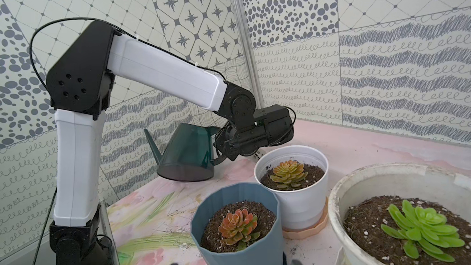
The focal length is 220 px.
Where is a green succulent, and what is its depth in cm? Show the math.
Pixel: (424, 229)
Endpoints: (408, 255), (435, 211)
Span in the image = √((435 − 408)² + (255 − 211)²) = 52 px
Physical span ≈ 5.3 cm
Distance = focal length × physical span ÷ span in the image = 220 × 5.3 ÷ 52 = 22.4 cm
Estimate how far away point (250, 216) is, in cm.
33.1
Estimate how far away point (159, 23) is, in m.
0.71
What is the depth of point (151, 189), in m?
0.71
